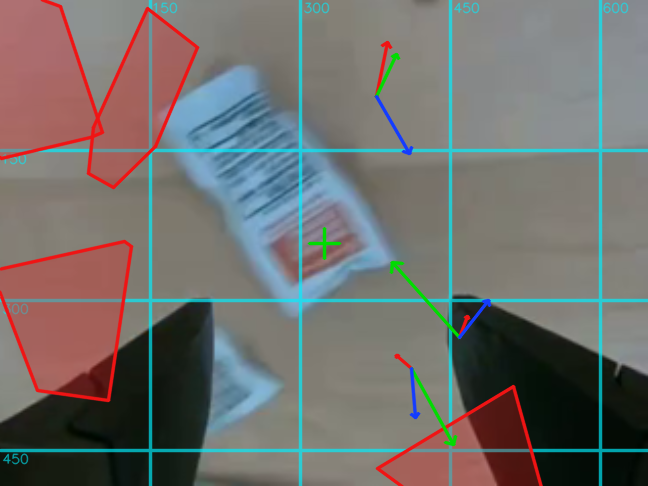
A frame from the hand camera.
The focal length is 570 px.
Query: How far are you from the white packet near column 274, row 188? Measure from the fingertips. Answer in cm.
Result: approximately 3.6 centimetres
